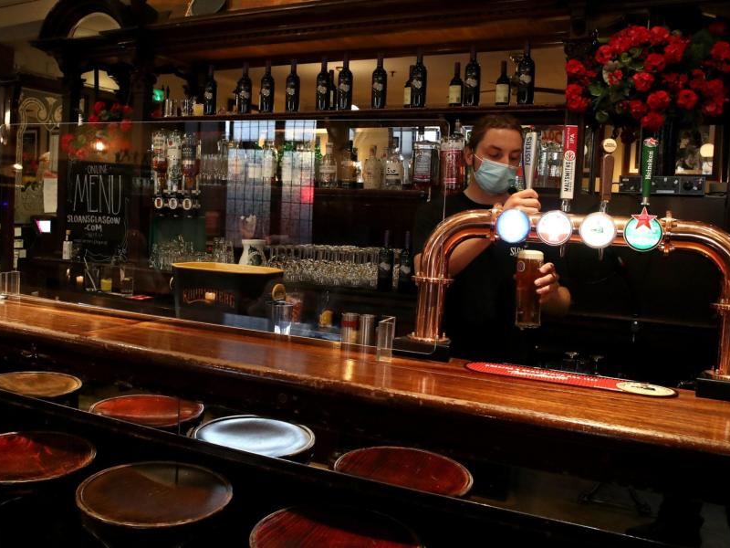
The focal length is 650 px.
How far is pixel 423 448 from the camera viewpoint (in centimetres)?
138

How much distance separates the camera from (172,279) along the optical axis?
2276mm

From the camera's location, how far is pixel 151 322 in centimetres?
209

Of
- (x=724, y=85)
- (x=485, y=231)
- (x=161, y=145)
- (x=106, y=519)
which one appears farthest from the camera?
(x=724, y=85)

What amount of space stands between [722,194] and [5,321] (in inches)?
128

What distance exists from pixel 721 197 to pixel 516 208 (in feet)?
7.03

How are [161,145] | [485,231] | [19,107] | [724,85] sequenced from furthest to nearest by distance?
[19,107] → [724,85] → [161,145] → [485,231]

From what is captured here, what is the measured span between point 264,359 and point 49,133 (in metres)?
1.77

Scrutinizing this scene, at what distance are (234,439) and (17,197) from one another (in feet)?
5.73

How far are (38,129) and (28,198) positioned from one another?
1.01 feet

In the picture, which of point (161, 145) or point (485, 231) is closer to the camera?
point (485, 231)

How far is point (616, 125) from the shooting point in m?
3.41

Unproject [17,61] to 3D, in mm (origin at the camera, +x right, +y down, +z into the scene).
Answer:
(-4098, -2504, 7674)

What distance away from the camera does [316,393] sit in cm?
144

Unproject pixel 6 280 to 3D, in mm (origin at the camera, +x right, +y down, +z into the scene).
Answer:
(-1344, 26, 2441)

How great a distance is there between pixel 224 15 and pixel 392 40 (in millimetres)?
1134

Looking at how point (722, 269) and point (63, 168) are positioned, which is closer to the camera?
point (722, 269)

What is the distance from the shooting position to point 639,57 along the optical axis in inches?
124

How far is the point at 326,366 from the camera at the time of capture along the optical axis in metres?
1.57

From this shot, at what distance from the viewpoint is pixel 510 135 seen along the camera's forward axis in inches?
89.9

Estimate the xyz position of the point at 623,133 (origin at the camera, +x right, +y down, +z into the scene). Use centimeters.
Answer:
(138, -75, 344)

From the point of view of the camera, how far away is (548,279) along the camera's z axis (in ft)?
5.42
